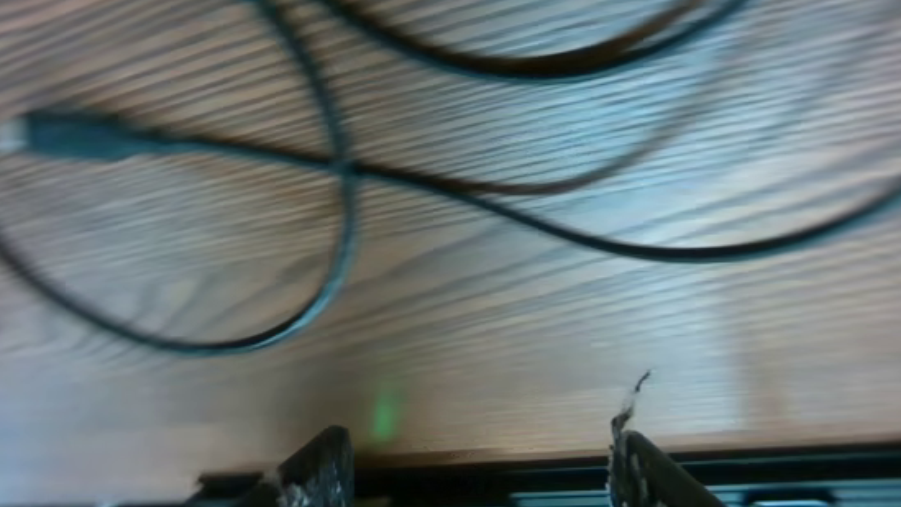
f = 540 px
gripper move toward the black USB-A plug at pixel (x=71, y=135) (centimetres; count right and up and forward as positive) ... (-12.1, 3.8, 8.4)
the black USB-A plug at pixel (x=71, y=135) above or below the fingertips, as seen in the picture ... above
